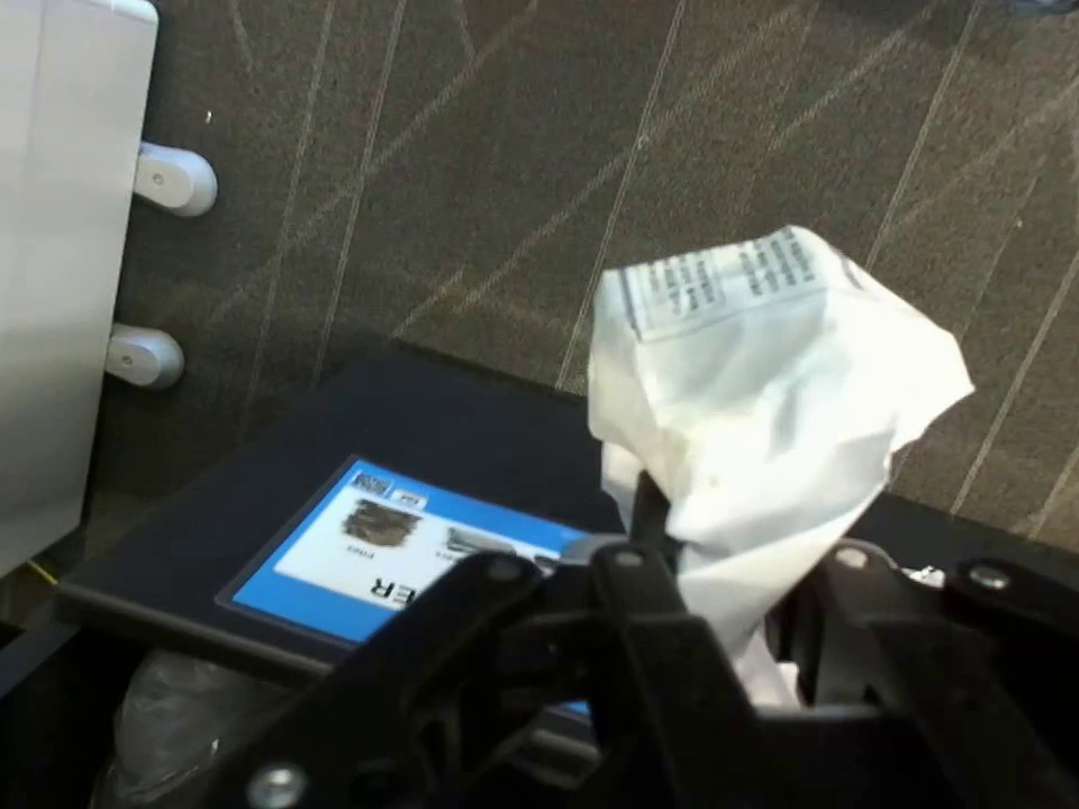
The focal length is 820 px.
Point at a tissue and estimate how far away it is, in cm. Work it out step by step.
Position in the image: (751, 394)
Edges: (589, 355), (864, 510)
Apparent size = √((864 - 589)² + (510 - 355)²) = 316 px
Physical size ≈ 5.2 cm
Distance = focal length · physical size / apparent size = 820 · 5.2 / 316 = 13.5 cm
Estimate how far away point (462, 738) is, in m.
0.12
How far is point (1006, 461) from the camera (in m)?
1.05
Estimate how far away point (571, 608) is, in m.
0.12
